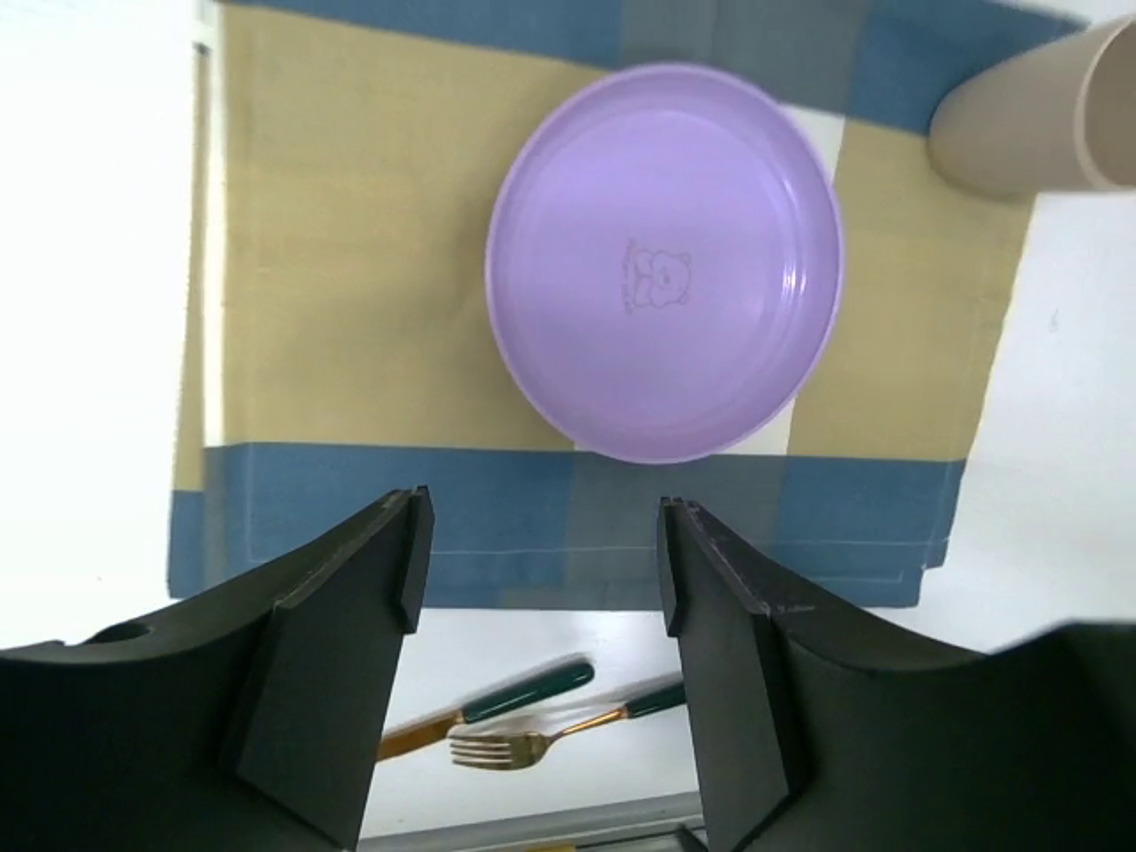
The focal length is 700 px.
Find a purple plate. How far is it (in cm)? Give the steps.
Position in the image: (664, 256)
Edge pixels: (664, 64), (664, 462)
Size in the image = 462 - 64 = 398 px
Real size ≈ 20.0 cm
Distance from the camera = focal length * real size / size in the image = 700 * 20.0 / 398 = 35.2 cm
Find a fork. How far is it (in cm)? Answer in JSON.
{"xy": [471, 749], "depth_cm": 41.2}
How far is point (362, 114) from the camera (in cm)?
31.8
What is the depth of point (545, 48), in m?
0.333
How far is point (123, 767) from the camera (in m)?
0.057
